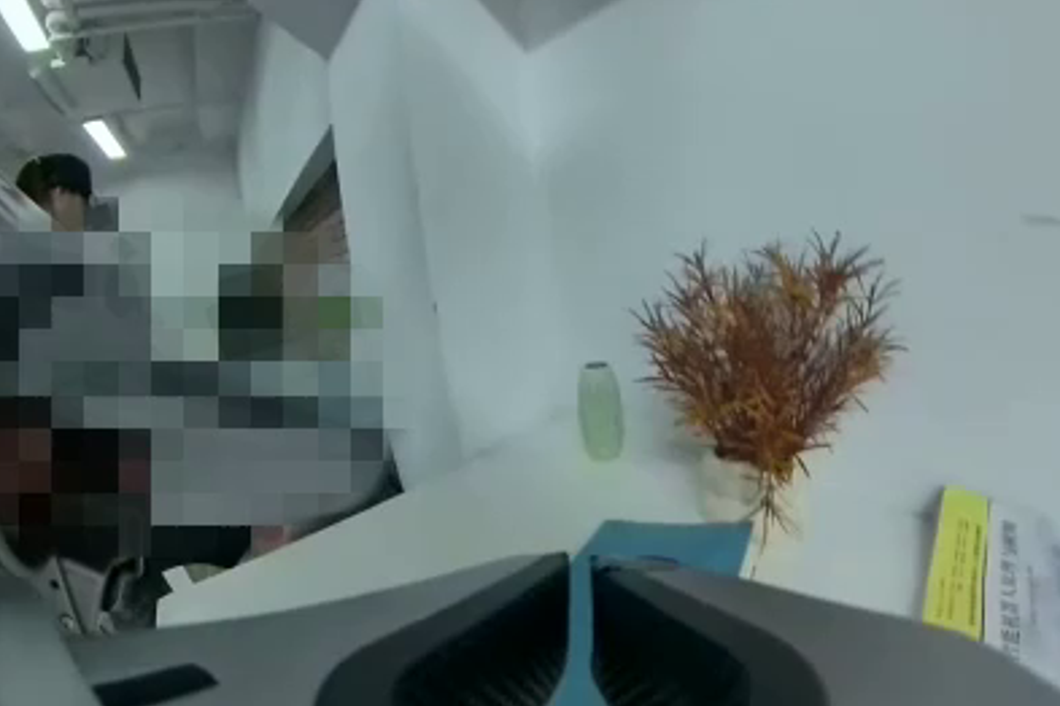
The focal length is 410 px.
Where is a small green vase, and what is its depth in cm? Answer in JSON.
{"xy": [600, 408], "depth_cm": 47.6}
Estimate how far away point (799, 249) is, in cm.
34.5
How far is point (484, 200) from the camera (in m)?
0.507
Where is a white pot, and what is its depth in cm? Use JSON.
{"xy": [729, 486], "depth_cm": 33.6}
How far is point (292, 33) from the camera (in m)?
0.561
